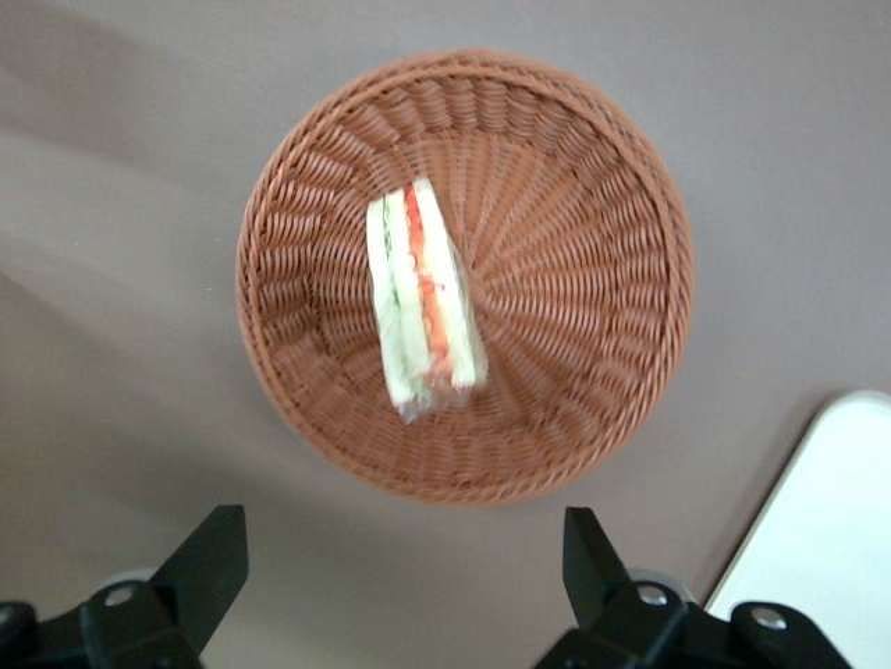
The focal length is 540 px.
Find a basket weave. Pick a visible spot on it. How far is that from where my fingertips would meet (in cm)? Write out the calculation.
Where the fingertips would meet: pixel (409, 514), depth ≈ 16.3 cm
Basket weave: pixel (561, 205), depth ≈ 36.9 cm
Ahead = object depth − fingertip depth = 36.9 − 16.3 = 20.6 cm
Right of the fingertips ≈ 8.9 cm
Down from the fingertips ≈ -14.6 cm
Straight-line distance = √(ahead² + right² + down²) = √(20.6² + 8.9² + (-14.6)²) = 26.8 cm
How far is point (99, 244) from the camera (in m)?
0.401
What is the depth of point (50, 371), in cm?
42.6
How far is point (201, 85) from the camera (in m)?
0.371
